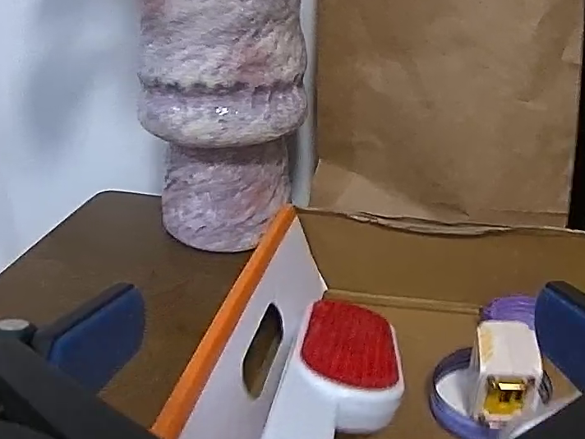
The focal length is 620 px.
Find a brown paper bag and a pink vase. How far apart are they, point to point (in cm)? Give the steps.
Brown paper bag: pixel (447, 23), depth: about 44.2 cm
Pink vase: pixel (223, 60), depth: about 41.3 cm
Offset in the image plane: about 16.2 cm
Depth offset = 44.2 - 41.3 = 2.9 cm
Straight-line distance = sqrt(offset in the image plane^2 + depth offset^2) = sqrt(16.2^2 + 2.9^2) = 16.5 cm
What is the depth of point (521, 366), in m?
0.289
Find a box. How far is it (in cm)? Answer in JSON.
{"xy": [428, 275], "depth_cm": 40.5}
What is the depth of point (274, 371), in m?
0.307
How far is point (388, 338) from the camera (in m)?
0.303
